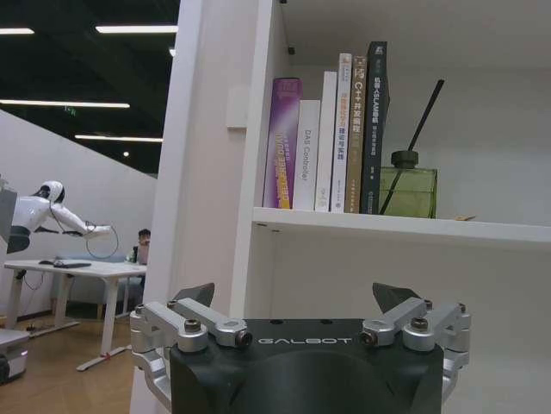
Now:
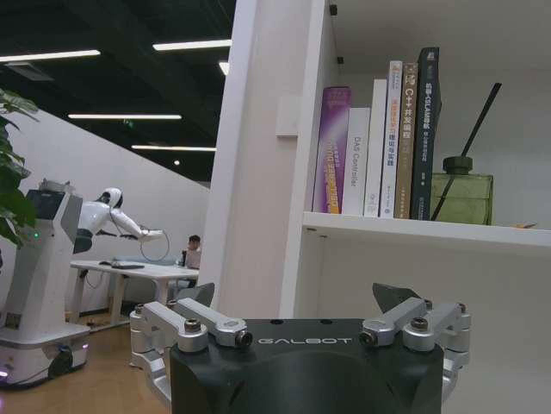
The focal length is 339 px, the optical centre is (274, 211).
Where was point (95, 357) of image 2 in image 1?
[36, 364]
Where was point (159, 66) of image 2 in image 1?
[103, 51]
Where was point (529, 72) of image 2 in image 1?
[468, 71]
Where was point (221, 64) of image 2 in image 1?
[171, 51]
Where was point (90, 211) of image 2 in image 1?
[27, 207]
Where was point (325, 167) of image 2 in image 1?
[275, 161]
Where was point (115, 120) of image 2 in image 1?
[55, 107]
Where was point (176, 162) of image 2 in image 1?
[125, 153]
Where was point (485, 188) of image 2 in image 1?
[430, 182]
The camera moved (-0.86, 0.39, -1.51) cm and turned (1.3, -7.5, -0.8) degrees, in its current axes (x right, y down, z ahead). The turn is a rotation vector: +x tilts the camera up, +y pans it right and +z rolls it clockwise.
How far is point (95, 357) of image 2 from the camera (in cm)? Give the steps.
Same point in image 1: (36, 364)
Lens distortion: small
With the camera's turn undone = (36, 364) rotated by (-1.3, 7.5, 0.8) degrees = (93, 358)
Shift in x = 93 - 95 = -2 px, too small to triangulate
Depth ≈ 266.6 cm
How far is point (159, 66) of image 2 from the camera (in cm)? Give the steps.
Same point in image 1: (103, 51)
Lens distortion: small
With the camera's turn undone = (103, 51) rotated by (-1.3, 7.5, 0.8) degrees = (159, 67)
Shift in y = 67 - 66 = 1 px, too small to triangulate
Depth ≈ 466.5 cm
